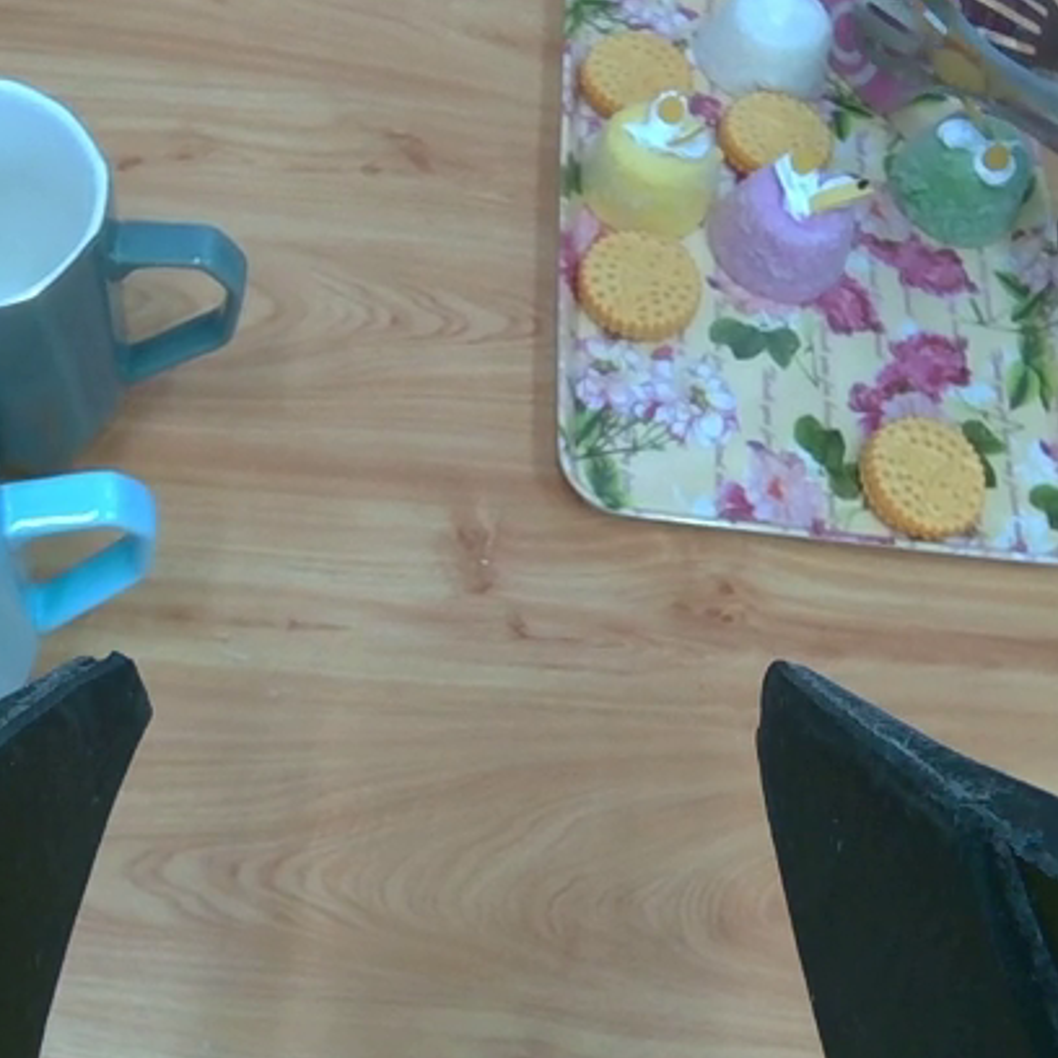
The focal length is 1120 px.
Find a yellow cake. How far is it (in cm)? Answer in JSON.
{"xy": [649, 177], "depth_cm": 43.6}
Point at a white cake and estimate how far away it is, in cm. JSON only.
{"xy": [766, 37], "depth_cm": 47.5}
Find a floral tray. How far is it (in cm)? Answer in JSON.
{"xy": [719, 423], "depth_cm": 42.4}
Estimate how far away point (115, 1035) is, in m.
0.319
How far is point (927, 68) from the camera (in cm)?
46.5
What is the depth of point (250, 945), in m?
0.334
